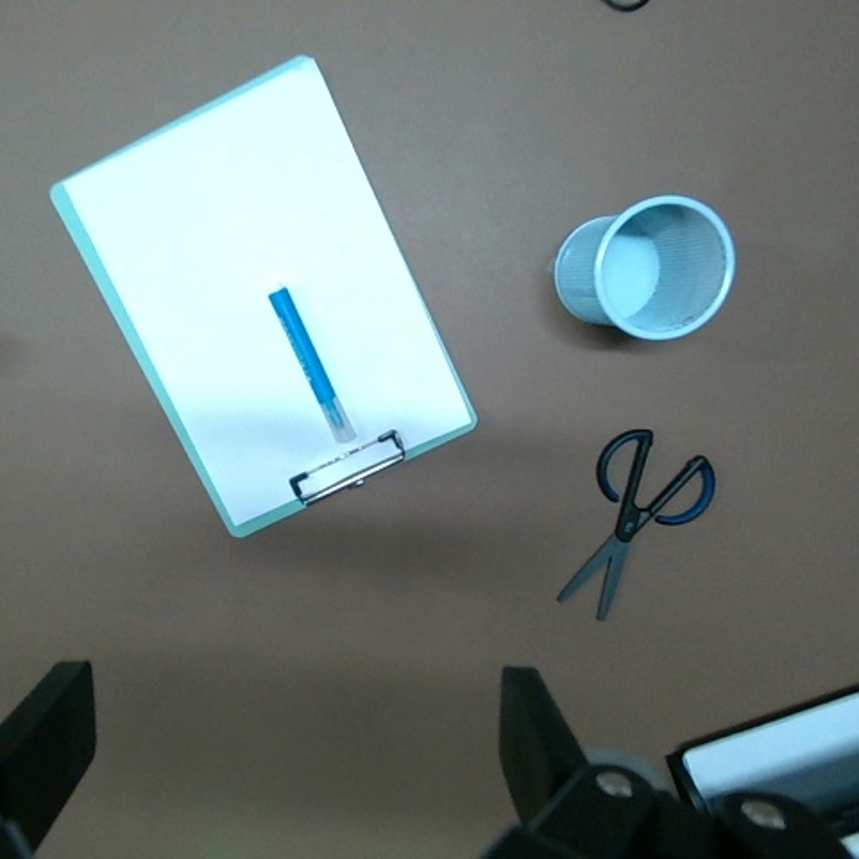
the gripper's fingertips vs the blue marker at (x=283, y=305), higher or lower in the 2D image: Lower
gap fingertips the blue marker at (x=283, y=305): 39.6 cm
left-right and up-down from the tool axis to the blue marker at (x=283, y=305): 3.6 cm to the left; 11.4 cm up
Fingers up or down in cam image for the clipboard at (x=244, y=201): Up
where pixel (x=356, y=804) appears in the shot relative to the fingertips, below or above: Below
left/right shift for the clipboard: 6.5 cm to the left
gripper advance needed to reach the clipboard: 38.5 cm
